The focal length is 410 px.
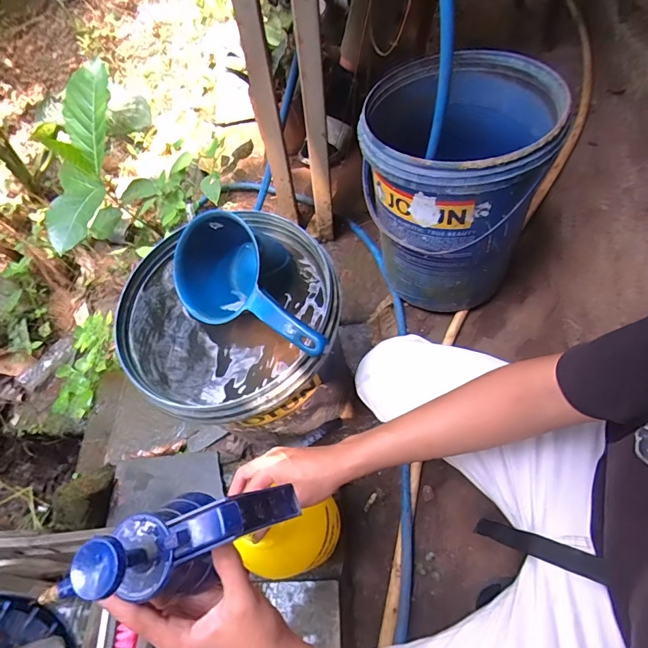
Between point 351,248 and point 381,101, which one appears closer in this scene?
point 381,101

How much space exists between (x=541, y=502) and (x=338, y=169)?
971 mm

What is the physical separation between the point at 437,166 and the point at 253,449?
0.622m

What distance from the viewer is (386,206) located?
726 mm

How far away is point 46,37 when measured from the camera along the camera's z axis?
2.094 meters

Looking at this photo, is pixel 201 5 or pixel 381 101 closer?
pixel 381 101

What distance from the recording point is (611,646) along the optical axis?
1.237ft

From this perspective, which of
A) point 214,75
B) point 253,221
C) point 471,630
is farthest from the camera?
point 214,75

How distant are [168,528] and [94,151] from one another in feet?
3.528

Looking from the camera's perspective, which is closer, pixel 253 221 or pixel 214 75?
pixel 253 221

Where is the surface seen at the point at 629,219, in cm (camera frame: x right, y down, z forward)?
(73.5, -25.2, 99.4)

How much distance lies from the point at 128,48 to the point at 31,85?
542 mm

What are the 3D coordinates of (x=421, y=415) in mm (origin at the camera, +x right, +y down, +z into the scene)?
(104, 98, 442)

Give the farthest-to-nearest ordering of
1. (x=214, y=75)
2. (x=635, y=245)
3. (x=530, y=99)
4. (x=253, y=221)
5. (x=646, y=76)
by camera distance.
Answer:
(x=214, y=75), (x=646, y=76), (x=635, y=245), (x=530, y=99), (x=253, y=221)

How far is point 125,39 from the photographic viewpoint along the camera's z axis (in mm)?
2182

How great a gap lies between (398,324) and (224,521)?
70.2 centimetres

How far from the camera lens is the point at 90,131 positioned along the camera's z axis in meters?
1.051

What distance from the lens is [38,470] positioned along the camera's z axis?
206.9 centimetres

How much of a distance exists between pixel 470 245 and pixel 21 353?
1455 mm

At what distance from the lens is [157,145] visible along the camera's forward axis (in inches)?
73.00

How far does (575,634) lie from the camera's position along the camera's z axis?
39.1 centimetres

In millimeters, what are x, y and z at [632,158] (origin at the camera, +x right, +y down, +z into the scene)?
(813, -435, 1090)

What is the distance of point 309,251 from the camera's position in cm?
59.7
